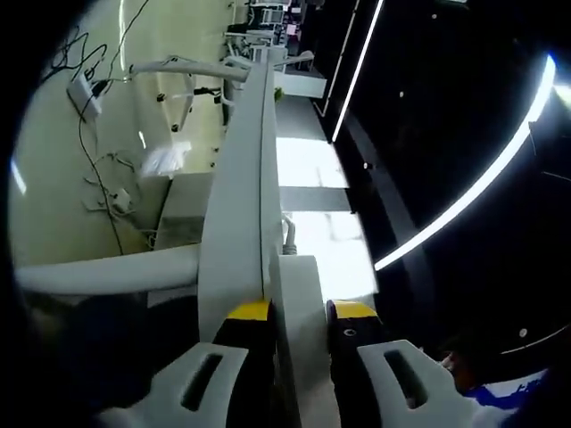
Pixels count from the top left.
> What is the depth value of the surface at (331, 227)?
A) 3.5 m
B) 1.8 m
A
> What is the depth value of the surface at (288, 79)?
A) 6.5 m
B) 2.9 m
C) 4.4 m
C
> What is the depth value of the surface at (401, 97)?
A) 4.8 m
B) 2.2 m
B
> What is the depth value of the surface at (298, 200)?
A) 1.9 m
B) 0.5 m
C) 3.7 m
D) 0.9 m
C
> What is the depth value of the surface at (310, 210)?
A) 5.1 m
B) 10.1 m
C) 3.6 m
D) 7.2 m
C
